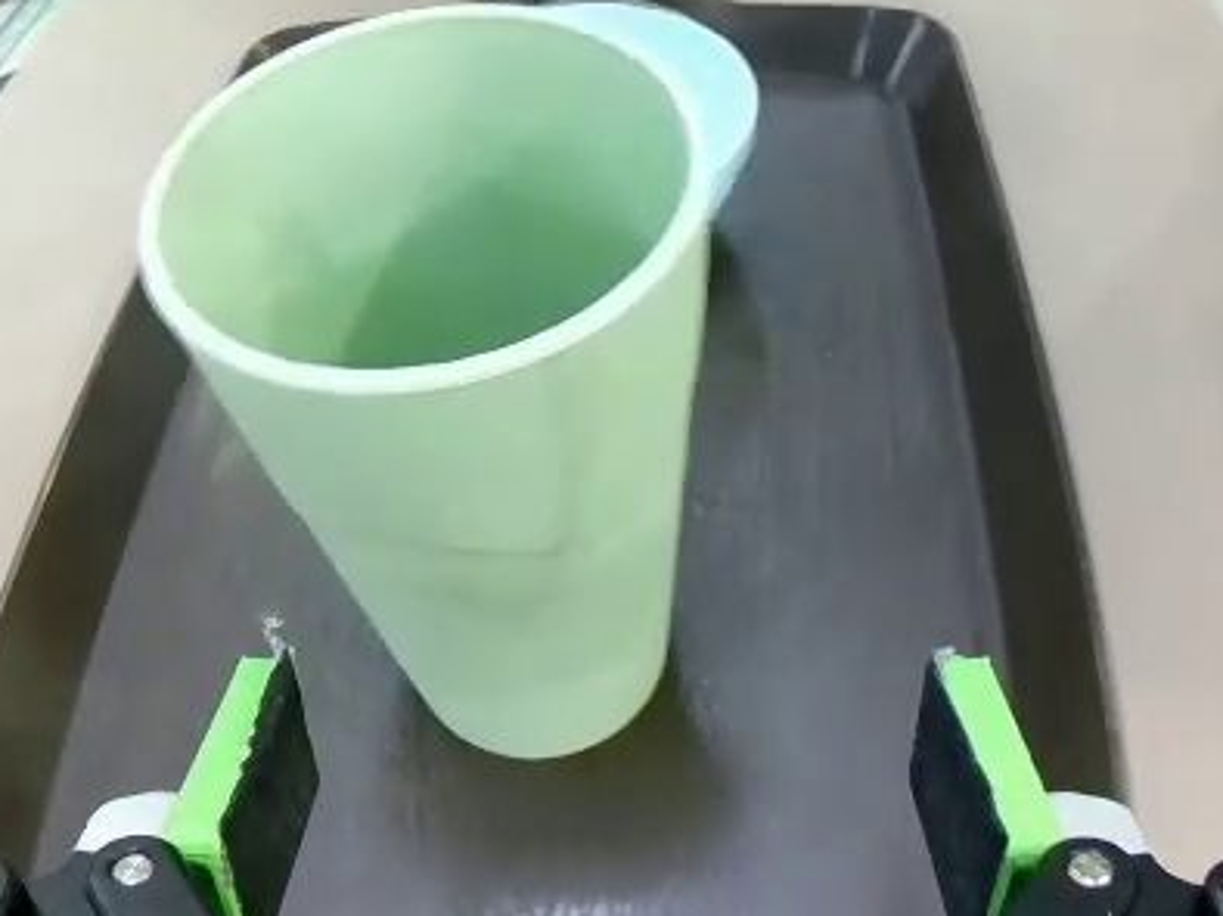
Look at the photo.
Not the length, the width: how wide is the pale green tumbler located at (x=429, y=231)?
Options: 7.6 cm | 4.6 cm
7.6 cm
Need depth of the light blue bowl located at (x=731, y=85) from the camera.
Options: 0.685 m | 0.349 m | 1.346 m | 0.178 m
0.349 m
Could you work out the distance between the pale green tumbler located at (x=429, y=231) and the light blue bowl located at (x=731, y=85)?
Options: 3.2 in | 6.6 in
6.6 in
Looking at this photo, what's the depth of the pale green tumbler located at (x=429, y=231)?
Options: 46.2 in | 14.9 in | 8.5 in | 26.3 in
8.5 in
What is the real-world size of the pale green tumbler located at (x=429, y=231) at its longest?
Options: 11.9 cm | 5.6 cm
11.9 cm
